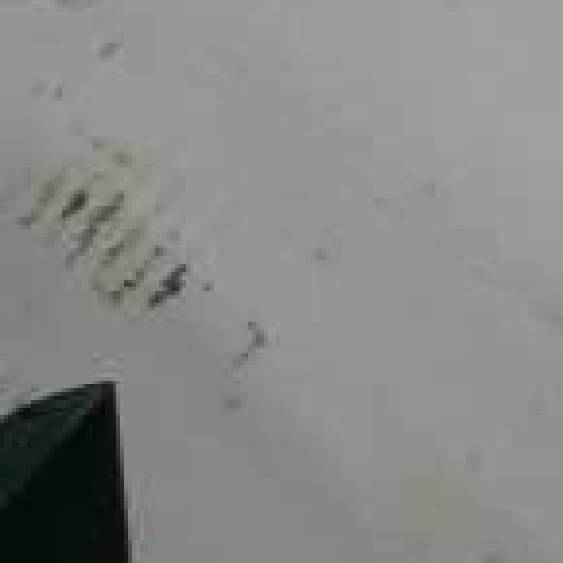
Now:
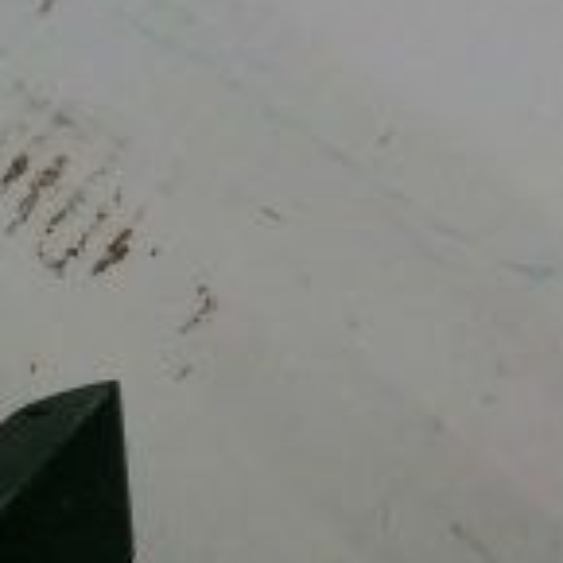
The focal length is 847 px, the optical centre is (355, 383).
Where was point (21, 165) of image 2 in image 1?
[80, 199]
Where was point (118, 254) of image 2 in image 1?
[173, 288]
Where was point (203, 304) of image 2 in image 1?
[254, 339]
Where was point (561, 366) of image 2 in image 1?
out of view
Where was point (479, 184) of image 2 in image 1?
[517, 237]
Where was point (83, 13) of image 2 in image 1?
[143, 60]
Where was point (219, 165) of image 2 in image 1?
[271, 208]
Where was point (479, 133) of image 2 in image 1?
[518, 190]
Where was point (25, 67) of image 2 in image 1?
[86, 108]
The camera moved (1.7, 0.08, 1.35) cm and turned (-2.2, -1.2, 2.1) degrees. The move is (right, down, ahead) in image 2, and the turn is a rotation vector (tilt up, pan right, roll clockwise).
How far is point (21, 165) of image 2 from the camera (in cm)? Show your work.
In image 1: (80, 199)
Lens distortion: small
Corrected for the turn = (80, 199) rotated by (2.2, 1.2, -2.1) degrees = (90, 176)
Disparity in x = 90 - 21 = 69 px
Pixels from centre = 90 - 355 = -265 px
Depth = (focal length * move right - pixels from centre * move ahead) / disparity = (847 * 1.7 - (-265) * 1.35) / 69 = (1439.9 - (-357.75)) / 69 = 1797.65 / 69 = 26.1 cm
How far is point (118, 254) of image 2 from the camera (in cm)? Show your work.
In image 1: (173, 288)
Lens distortion: small
Corrected for the turn = (173, 288) rotated by (2.2, 1.2, -2.1) degrees = (187, 262)
Disparity in x = 187 - 118 = 69 px
Pixels from centre = 187 - 355 = -168 px
Depth = (focal length * move right - pixels from centre * move ahead) / disparity = (847 * 1.7 - (-168) * 1.35) / 69 = (1439.9 - (-226.8)) / 69 = 1666.7 / 69 = 24.2 cm
